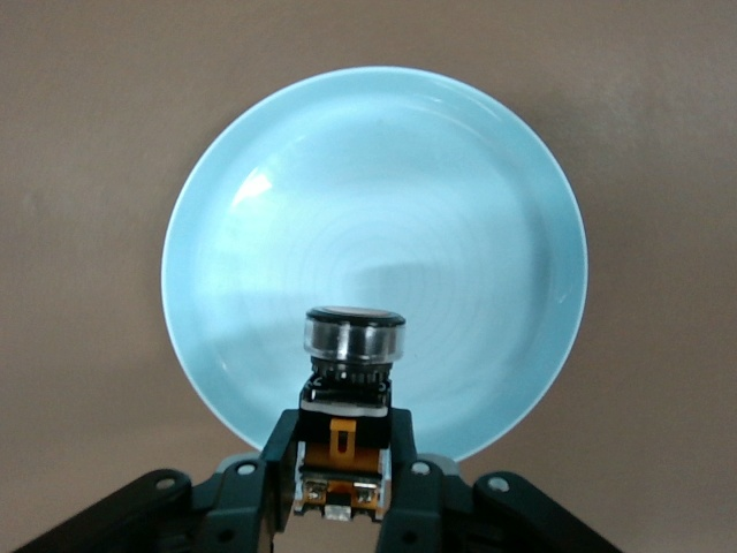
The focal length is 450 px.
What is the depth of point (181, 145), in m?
0.192
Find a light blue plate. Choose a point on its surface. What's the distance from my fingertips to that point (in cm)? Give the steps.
Where the fingertips would meet: at (344, 450), depth ≈ 16.4 cm
Light blue plate: at (389, 189), depth ≈ 19.6 cm
Forward = object depth - fingertip depth = 19.6 - 16.4 = 3.2 cm
Right of the fingertips ≈ 1.8 cm
Down from the fingertips ≈ -10.3 cm
Straight-line distance = √(forward² + right² + down²) = √(3.2² + 1.8² + (-10.3)²) = 10.9 cm
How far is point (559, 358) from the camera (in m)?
0.208
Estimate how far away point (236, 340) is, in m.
0.208
